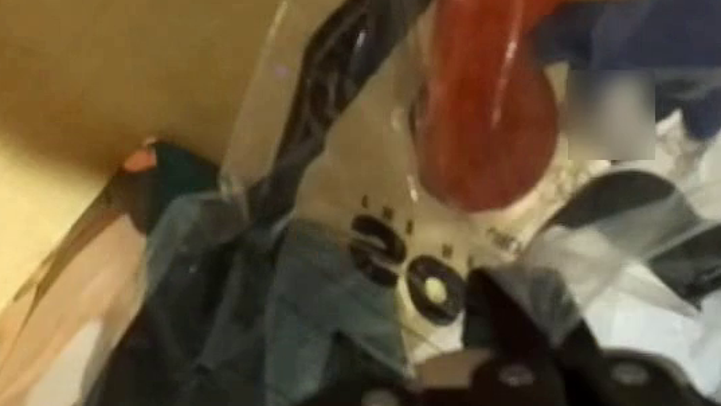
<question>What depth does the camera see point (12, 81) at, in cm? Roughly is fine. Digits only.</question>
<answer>33</answer>
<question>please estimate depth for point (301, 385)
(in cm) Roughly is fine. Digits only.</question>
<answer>17</answer>
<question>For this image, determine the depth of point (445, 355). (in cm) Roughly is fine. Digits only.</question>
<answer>14</answer>
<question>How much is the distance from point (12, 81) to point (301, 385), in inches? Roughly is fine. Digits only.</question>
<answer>8</answer>
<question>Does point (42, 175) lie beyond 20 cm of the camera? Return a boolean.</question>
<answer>True</answer>
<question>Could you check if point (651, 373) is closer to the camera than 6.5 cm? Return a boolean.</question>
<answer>False</answer>
